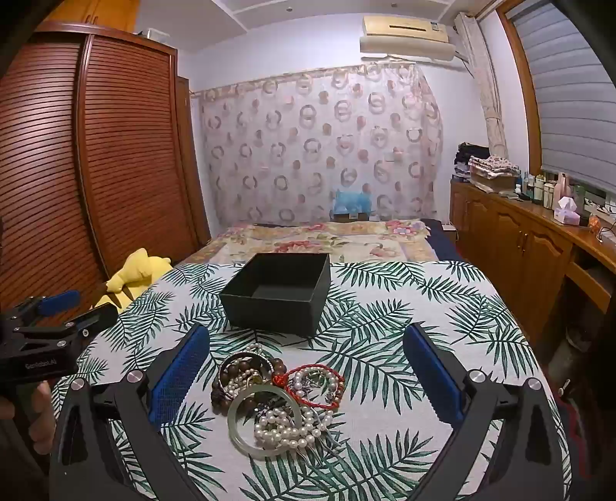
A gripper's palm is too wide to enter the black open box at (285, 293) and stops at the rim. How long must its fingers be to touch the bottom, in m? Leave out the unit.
0.054
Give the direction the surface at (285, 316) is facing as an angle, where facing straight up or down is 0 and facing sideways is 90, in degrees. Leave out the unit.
90
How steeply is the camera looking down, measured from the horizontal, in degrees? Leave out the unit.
24
